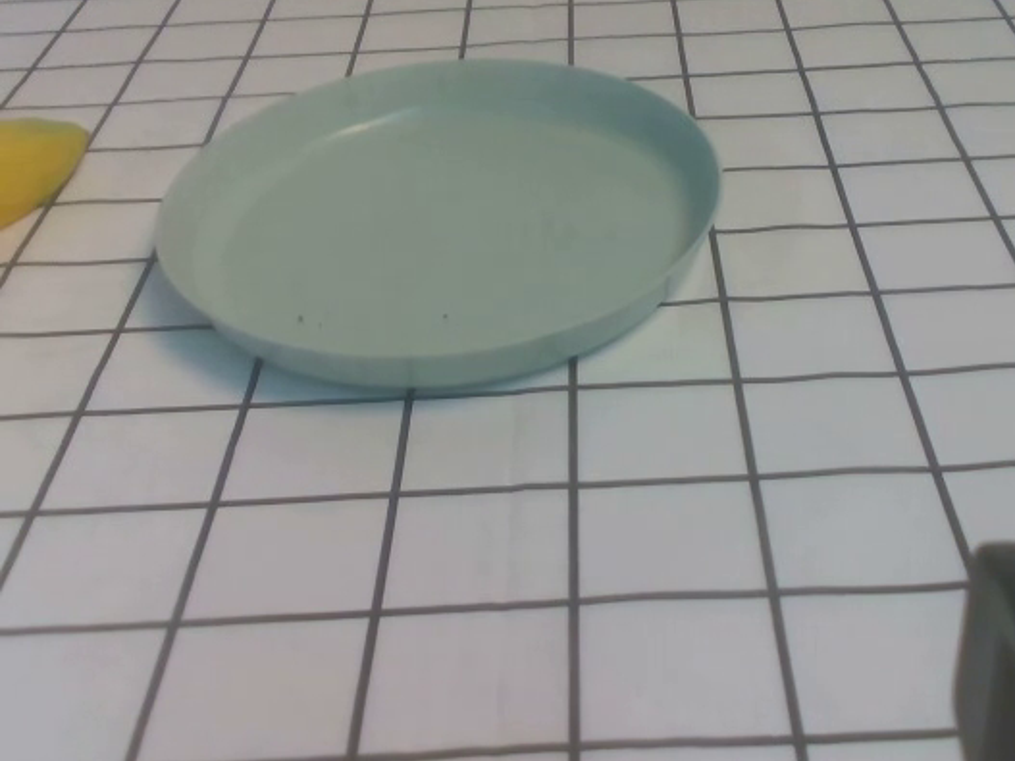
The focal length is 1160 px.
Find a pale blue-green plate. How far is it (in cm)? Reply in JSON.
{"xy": [440, 218], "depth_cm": 42.7}
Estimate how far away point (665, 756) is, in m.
0.265
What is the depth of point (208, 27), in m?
0.557
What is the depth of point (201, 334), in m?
0.385
